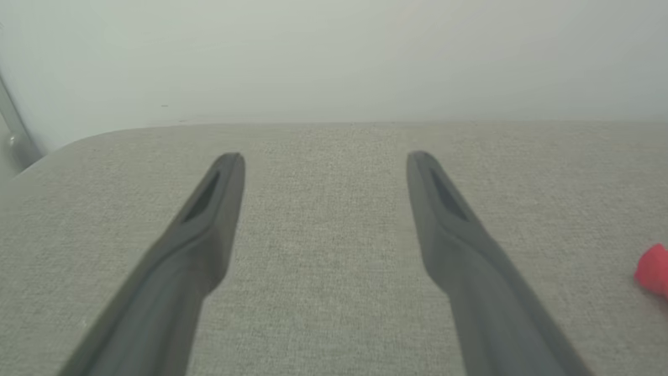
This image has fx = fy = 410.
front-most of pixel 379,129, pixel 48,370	pixel 48,370
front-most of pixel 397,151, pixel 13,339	pixel 13,339
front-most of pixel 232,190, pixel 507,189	pixel 232,190
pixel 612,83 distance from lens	0.572 metres
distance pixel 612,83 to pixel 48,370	0.697 metres
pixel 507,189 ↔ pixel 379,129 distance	0.154 metres
